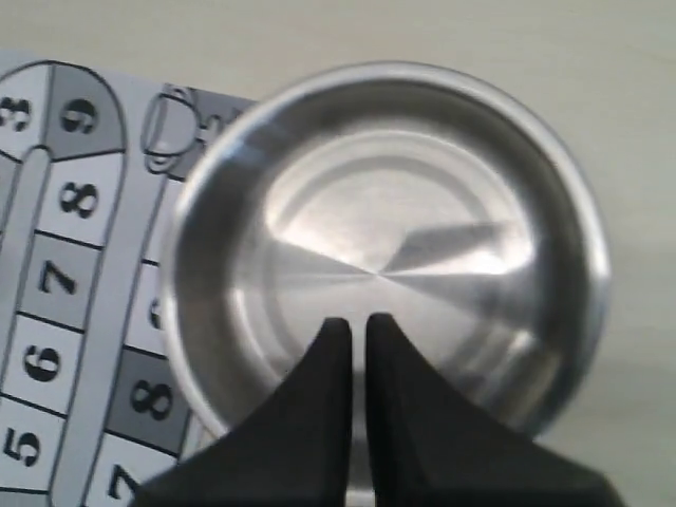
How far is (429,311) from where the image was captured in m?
0.243

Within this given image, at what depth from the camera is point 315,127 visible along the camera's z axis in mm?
240

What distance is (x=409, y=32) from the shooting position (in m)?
0.253

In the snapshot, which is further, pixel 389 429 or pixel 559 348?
pixel 559 348

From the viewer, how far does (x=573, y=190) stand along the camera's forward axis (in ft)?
0.629

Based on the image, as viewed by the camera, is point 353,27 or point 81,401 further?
point 81,401

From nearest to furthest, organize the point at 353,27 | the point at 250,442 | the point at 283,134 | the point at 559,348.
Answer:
the point at 250,442 → the point at 559,348 → the point at 283,134 → the point at 353,27

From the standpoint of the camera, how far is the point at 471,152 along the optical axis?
0.236 meters

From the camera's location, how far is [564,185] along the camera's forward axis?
0.193 meters

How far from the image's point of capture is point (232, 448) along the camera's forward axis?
6.6 cm

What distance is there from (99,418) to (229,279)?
0.354 feet

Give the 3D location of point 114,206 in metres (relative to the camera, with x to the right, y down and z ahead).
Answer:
(-0.120, -0.014, 0.282)

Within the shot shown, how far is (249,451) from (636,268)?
8.46 inches

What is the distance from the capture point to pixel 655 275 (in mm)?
226

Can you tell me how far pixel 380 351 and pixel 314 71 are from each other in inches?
7.69

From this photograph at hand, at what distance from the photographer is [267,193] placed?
25.7 cm

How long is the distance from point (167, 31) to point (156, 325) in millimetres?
156

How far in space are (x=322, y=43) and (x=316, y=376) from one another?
0.691 feet

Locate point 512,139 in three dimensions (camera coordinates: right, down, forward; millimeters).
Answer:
(69, -36, 206)

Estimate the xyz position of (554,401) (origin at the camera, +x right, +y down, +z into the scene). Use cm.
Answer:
(8.1, 6.3, 19.5)

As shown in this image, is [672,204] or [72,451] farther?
[72,451]

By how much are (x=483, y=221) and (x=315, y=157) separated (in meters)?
0.085

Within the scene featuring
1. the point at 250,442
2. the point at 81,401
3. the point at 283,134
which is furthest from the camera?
the point at 81,401
